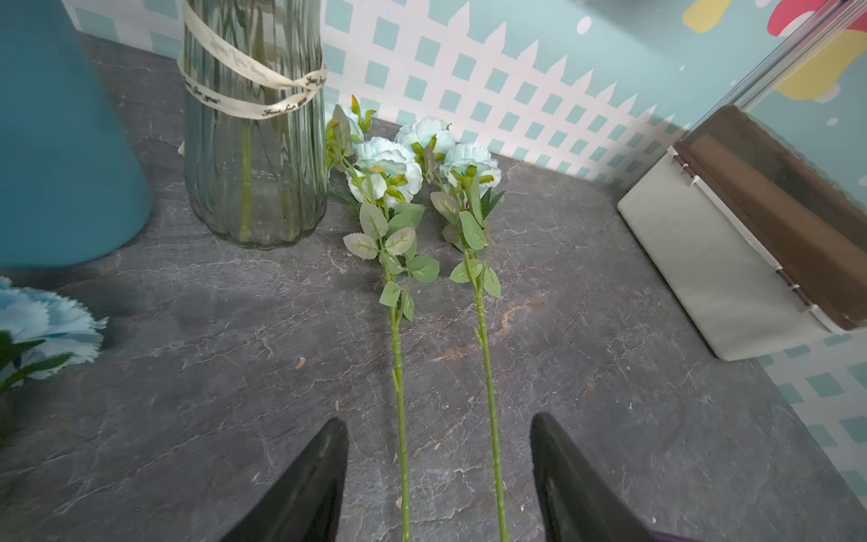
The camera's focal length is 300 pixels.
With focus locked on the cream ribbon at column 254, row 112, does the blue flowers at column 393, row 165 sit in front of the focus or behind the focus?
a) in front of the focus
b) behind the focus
b) behind the focus
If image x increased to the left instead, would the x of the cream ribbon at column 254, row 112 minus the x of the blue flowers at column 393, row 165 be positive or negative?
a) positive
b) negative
a) positive
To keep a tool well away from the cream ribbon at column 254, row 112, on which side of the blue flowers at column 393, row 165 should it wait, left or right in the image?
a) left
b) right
b) right
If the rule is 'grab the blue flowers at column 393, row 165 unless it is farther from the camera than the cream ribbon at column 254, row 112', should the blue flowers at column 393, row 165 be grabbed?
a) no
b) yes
a) no
